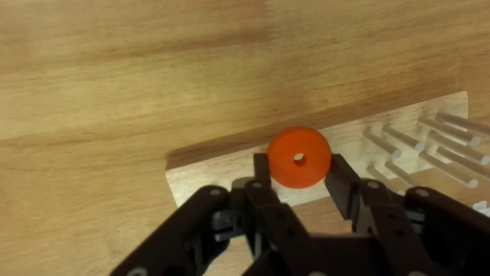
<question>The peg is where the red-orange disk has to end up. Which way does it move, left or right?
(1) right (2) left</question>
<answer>1</answer>
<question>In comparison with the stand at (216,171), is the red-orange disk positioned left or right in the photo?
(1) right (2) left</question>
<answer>1</answer>
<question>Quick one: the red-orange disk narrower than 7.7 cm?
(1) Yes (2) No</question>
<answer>1</answer>
